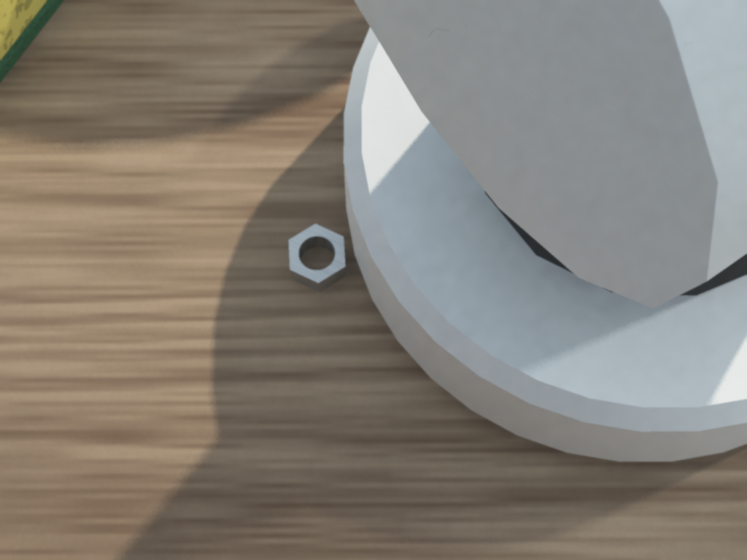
For this image, determine the depth of the nut at column 312, row 240. (in meters) 0.335 m
does the camera sit more than 0.2 m from the spot at pixel column 708, row 449
(yes/no) yes
How far does the spot at pixel column 367, row 240 lie from the point of view of this shot, in meters? 0.306 m
The spot at pixel column 403, row 75 or the spot at pixel column 96, row 184, farther from camera? the spot at pixel column 96, row 184
I'd like the distance from the camera to the spot at pixel column 26, row 456. (in meters) 0.322 m
